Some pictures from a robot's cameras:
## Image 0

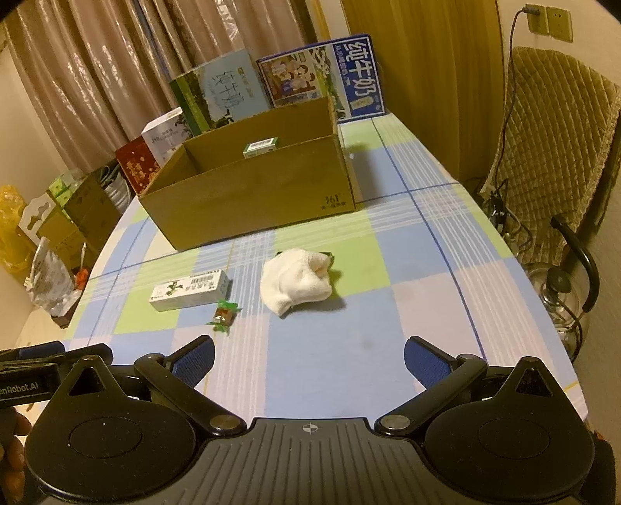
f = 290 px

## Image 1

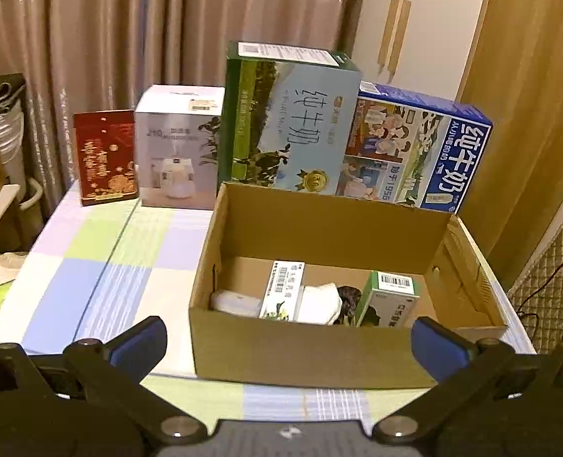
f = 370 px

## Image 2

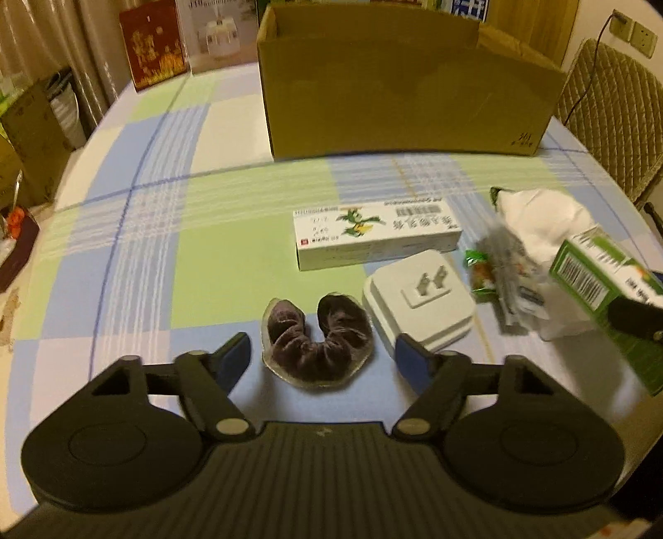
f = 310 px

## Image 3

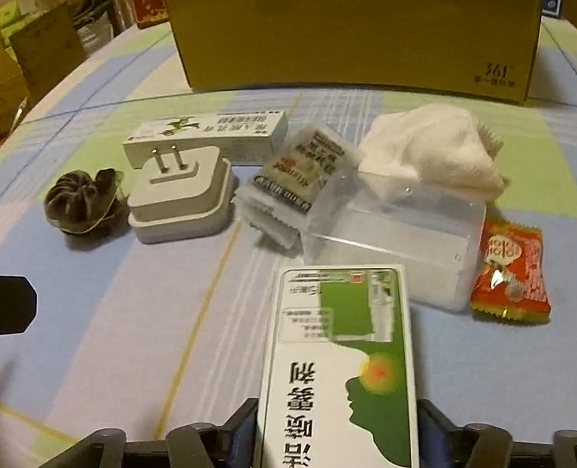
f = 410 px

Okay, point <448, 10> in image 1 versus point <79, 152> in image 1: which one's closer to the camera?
Point <79, 152> in image 1

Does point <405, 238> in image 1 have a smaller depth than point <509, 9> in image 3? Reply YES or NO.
NO

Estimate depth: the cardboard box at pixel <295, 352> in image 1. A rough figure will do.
14 inches

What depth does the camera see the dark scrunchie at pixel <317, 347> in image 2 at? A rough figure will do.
6 inches

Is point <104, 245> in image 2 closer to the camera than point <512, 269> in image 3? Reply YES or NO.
NO

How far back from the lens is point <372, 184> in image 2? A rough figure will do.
11 inches

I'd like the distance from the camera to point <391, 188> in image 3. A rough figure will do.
9 inches

